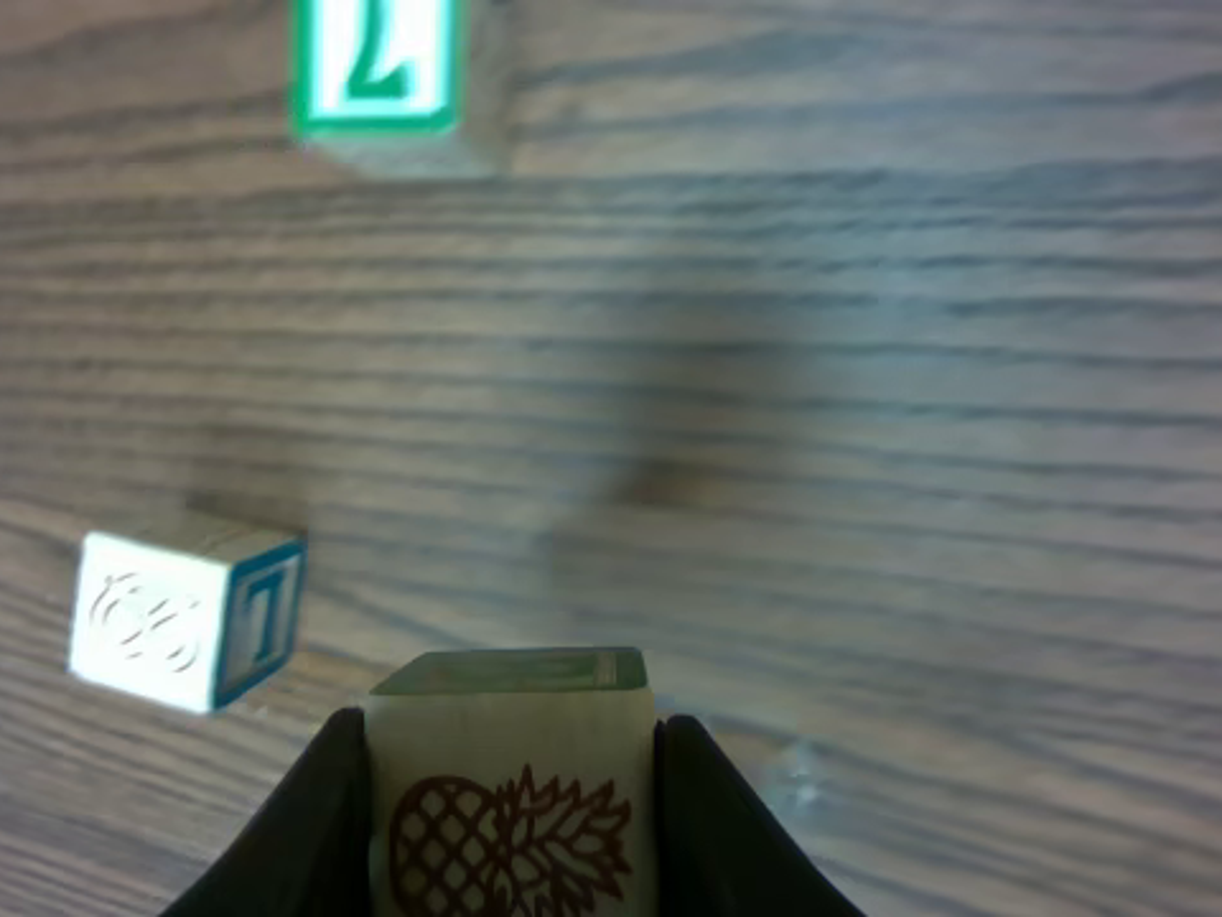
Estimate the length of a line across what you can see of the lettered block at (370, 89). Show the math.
Real size: about 3.9 cm
Endpoints: (294, 89), (510, 89)
Size in the image = 510 - 294 = 216 px
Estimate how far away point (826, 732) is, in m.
0.159
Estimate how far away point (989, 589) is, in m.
0.151
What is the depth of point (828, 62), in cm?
14.8
